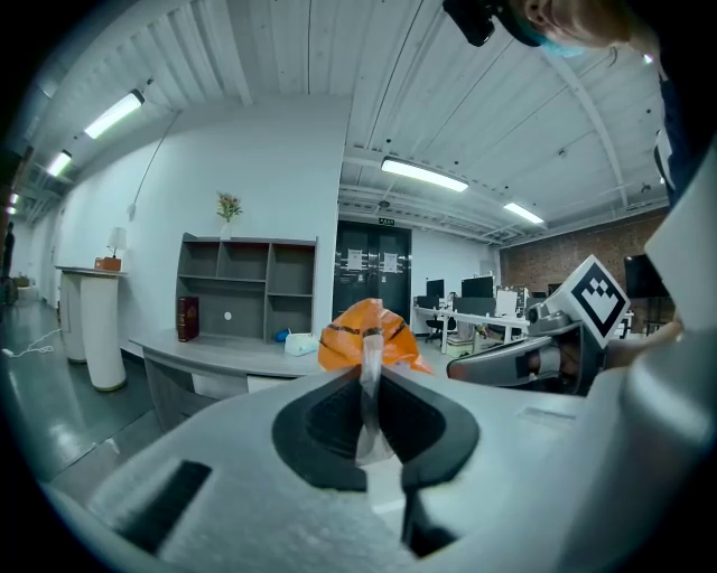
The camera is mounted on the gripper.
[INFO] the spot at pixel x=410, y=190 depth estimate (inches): 104.0
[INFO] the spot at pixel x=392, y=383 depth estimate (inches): 3.4
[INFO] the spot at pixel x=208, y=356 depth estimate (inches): 20.5
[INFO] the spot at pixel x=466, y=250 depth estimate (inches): 167.0
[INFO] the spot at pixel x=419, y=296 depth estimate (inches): 152.0
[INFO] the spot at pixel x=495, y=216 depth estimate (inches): 119.8
